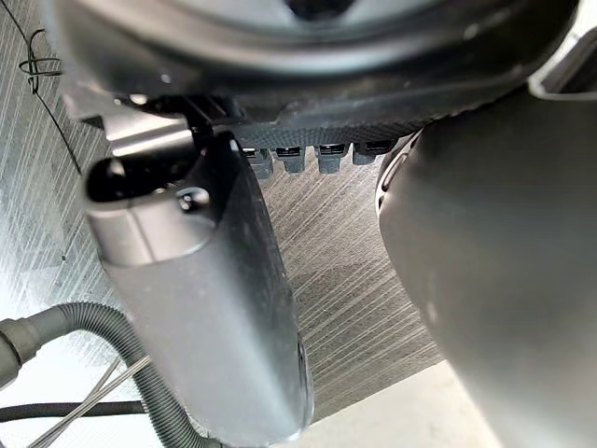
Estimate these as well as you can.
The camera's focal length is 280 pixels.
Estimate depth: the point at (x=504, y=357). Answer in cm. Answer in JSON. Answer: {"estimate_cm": 7.9}
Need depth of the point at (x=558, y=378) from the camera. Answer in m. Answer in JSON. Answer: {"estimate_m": 0.068}
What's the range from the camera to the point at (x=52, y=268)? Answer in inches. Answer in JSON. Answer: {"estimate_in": 38.9}
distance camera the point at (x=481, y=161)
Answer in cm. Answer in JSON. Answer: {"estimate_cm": 11.3}
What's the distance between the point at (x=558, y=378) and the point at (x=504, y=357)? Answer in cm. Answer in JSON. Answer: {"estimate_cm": 1.3}
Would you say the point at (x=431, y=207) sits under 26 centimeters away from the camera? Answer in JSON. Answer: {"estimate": true}
